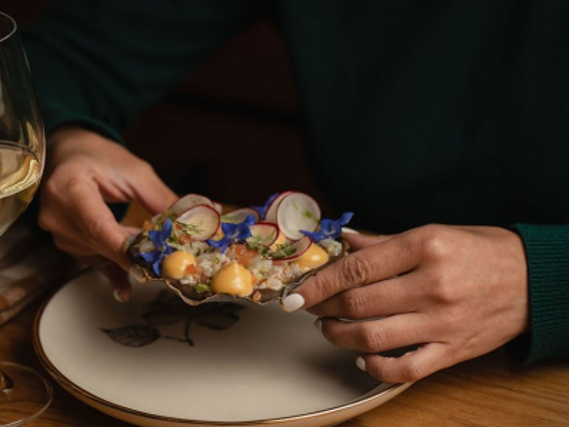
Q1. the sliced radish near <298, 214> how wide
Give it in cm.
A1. about 2.8 cm

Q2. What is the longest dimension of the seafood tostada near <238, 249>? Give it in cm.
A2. about 12.4 cm

